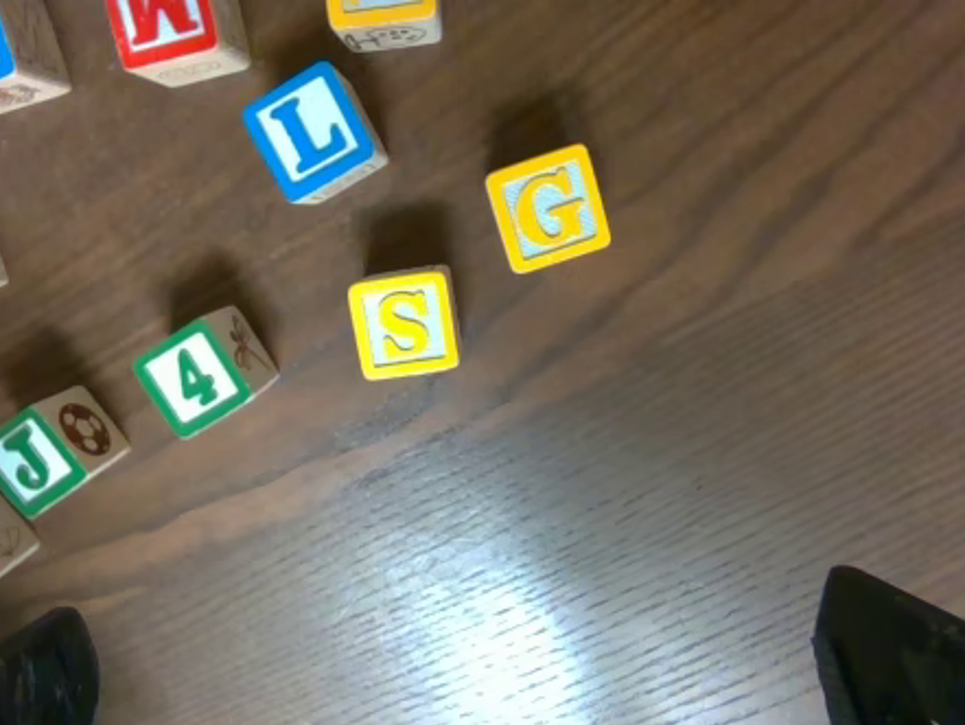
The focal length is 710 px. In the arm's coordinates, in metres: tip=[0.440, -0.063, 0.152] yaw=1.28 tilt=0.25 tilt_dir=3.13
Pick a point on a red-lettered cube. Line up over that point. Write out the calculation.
Red-lettered cube: at (180, 36)
Spot straight below the gripper: (466, 405)
Error right in the picture ≈ -0.082 m
Error up in the picture ≈ 0.112 m
Picture right, in the arm's axes = (cos(yaw), sin(yaw)) = (cos(1.28), sin(1.28)) = (0.287, 0.958)
Picture up, in the arm's axes = (-sin(yaw), cos(yaw)) = (-0.958, 0.287)
Move = error right × picture right + error up × picture up = -0.082 × (0.287, 0.958) + 0.112 × (-0.958, 0.287) = (-0.131, -0.046) m
New position = tip + move = (0.440, -0.063) + (-0.131, -0.046) = (0.309, -0.109) m
Length of the move = √((-0.131)² + (-0.046)²) = 0.139 m
Lined up before the move (within 0.02 m)? 0.139 ≥ 0.02, so no
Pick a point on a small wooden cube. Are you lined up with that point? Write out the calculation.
Small wooden cube: at (57, 445)
Spot straight below the gripper: (466, 405)
Error right in the picture ≈ -0.134 m
Error up in the picture ≈ -0.011 m
Picture right, in the arm's axes = (cos(yaw), sin(yaw)) = (cos(1.28), sin(1.28)) = (0.287, 0.958)
Picture up, in the arm's axes = (-sin(yaw), cos(yaw)) = (-0.958, 0.287)
Move = error right × picture right + error up × picture up = -0.134 × (0.287, 0.958) + (-0.011) × (-0.958, 0.287) = (-0.028, -0.132) m
New position = tip + move = (0.440, -0.063) + (-0.028, -0.132) = (0.412, -0.195) m
Length of the move = √((-0.028)² + (-0.132)²) = 0.135 m
Lined up (within 0.02 m)? 0.135 ≥ 0.02, so no
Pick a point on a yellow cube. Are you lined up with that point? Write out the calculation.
Yellow cube: at (543, 189)
Spot straight below the gripper: (466, 405)
Error right in the picture ≈ 0.022 m
Error up in the picture ≈ 0.071 m
Picture right, in the arm's axes = (cos(yaw), sin(yaw)) = (cos(1.28), sin(1.28)) = (0.287, 0.958)
Picture up, in the arm's axes = (-sin(yaw), cos(yaw)) = (-0.958, 0.287)
Move = error right × picture right + error up × picture up = 0.022 × (0.287, 0.958) + 0.071 × (-0.958, 0.287) = (-0.062, 0.041) m
New position = tip + move = (0.440, -0.063) + (-0.062, 0.041) = (0.378, -0.022) m
Length of the move = √((-0.062)² + 0.041²) = 0.074 m
Lined up (within 0.02 m)? 0.074 ≥ 0.02, so no
